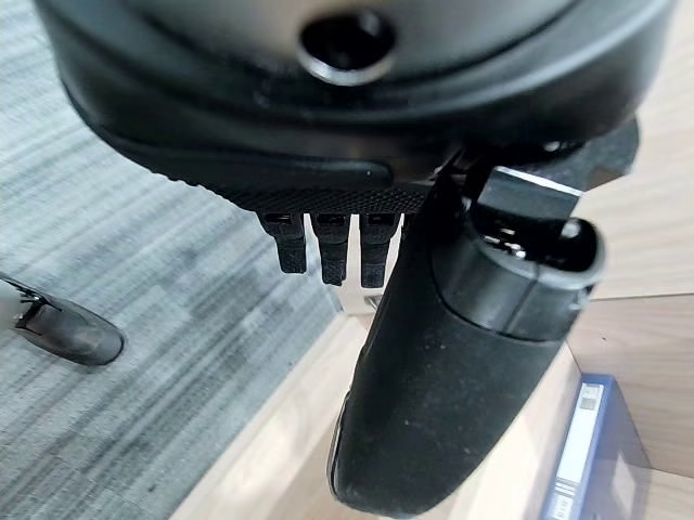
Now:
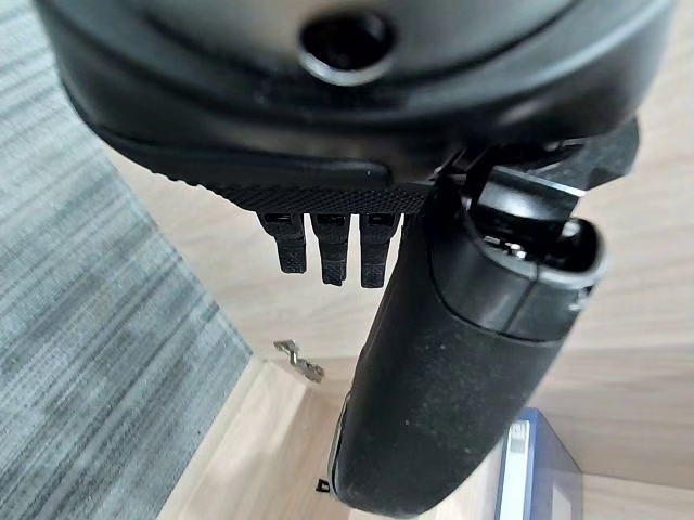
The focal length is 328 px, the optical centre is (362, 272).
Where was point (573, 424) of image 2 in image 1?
[647, 400]
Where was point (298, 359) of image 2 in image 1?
hidden
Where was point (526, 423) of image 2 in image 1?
[599, 386]
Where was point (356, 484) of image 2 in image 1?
on the gripper
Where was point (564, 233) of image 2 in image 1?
on the gripper
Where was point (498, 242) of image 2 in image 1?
on the gripper
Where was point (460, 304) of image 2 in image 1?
on the gripper
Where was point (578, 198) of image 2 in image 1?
on the gripper
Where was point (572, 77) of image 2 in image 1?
on the gripper
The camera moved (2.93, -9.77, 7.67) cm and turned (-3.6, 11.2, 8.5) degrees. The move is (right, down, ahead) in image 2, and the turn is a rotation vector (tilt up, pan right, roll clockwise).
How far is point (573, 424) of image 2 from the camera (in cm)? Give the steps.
In image 1: (647, 400)
Lens distortion: small
Without the rotation = (647, 400) rotated by (3.6, -11.2, -8.5) degrees = (558, 329)
Disparity in y = 329 − 424 = -95 px
Pixels from centre = 329 − 272 = 57 px
Depth = (focal length × move down − pixels from centre × move ahead) / disparity = (328 × (-9.77) − 57 × 7.67) / (-95) = (-3204.56 − 437.19) / (-95) = -3641.75 / (-95) = 38.3 cm
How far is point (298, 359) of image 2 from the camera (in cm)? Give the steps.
In image 1: hidden, so can't triangulate
Depth ≈ 55.8 cm
